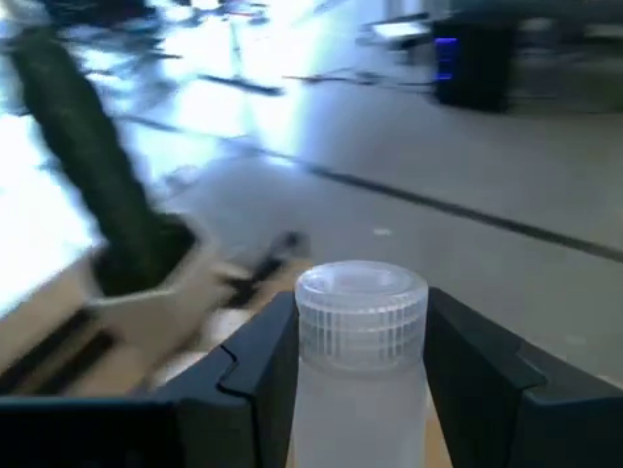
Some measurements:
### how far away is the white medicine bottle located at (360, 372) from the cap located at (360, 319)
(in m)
0.013 metres

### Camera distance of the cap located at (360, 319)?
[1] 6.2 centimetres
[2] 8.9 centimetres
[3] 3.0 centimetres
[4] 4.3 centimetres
2

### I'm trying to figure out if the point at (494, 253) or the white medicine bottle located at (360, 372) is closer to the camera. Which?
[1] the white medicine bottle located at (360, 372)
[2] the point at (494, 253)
1

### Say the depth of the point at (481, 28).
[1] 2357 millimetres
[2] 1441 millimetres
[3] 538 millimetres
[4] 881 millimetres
1

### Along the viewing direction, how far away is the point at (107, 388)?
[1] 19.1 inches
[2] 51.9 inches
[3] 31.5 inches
1

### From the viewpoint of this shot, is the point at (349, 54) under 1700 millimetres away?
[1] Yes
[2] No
2

